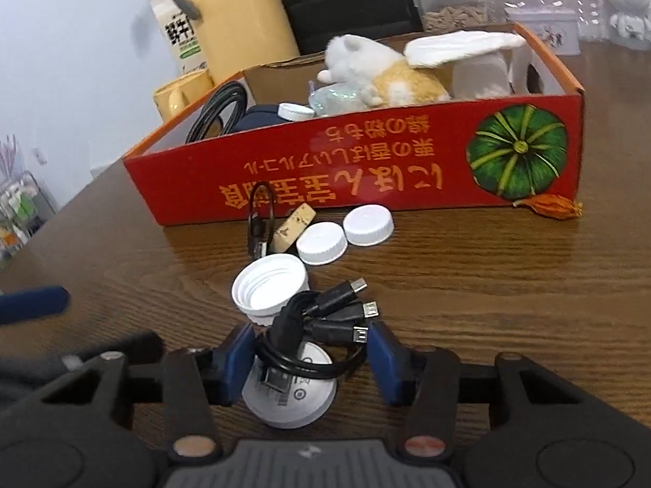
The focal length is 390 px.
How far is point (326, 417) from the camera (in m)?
0.139
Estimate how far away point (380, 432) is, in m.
0.139
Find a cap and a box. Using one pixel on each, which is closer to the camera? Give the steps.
Cap: pixel (367, 225), depth ≈ 22.9 cm
Box: pixel (441, 153), depth ≈ 20.7 cm
Depths: 20.7 < 22.9
Closer to the camera: box
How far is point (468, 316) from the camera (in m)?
0.169
